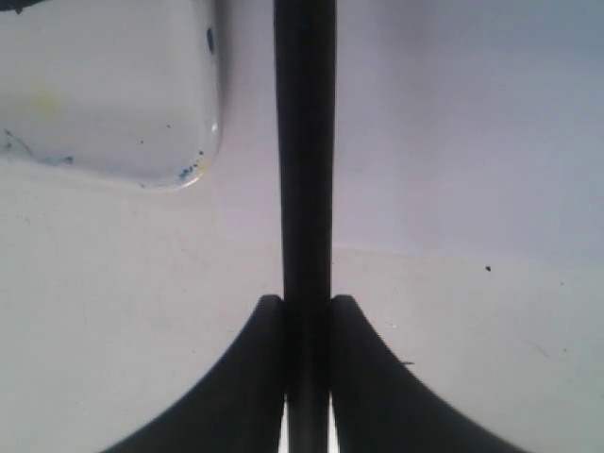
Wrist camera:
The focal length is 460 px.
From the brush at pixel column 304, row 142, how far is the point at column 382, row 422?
4.8 centimeters

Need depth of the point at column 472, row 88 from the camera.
13.1 centimeters

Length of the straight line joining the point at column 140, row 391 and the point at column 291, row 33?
24.6 centimeters

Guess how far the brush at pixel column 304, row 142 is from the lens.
8.6 centimeters

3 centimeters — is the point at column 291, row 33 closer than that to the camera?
No

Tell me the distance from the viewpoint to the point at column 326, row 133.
8.8 centimeters

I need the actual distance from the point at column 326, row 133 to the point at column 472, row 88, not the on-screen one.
6.4 centimeters

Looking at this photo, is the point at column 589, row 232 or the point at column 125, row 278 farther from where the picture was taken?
The point at column 125, row 278

